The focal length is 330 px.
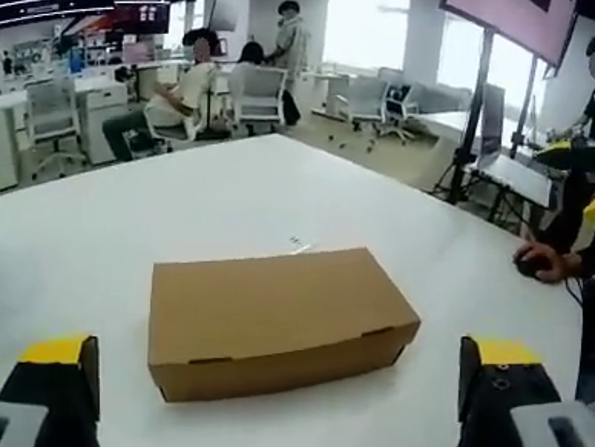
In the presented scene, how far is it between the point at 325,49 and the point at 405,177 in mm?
3373

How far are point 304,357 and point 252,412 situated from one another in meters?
0.10

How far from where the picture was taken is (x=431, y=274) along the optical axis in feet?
1.87

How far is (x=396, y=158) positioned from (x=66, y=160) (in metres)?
3.60

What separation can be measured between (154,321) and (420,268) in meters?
0.48

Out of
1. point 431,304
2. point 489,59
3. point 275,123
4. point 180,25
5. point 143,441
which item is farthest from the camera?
point 180,25

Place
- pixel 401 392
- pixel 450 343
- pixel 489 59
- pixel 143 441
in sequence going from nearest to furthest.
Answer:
pixel 143 441, pixel 401 392, pixel 450 343, pixel 489 59

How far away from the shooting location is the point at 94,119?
2.35 m

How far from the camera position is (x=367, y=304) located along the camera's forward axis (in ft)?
1.18

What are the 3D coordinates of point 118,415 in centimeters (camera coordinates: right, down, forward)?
(-19.2, 21.9, 27.3)

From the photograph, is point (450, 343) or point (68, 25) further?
point (68, 25)

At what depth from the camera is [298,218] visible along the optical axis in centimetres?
69.8

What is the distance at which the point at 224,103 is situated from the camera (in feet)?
11.96

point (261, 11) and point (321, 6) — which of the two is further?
point (261, 11)

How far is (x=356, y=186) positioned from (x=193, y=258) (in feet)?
1.68

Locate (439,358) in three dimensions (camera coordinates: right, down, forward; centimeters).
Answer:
(20.3, 19.3, 40.1)

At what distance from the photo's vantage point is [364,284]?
1.272ft

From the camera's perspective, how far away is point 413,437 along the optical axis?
0.974 feet

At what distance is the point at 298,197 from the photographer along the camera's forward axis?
0.78 m

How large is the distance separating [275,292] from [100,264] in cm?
33.1

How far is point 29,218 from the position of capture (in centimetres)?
54.5

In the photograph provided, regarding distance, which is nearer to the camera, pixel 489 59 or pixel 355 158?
pixel 489 59

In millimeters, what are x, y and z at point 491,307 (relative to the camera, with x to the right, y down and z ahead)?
(349, 156, 493)
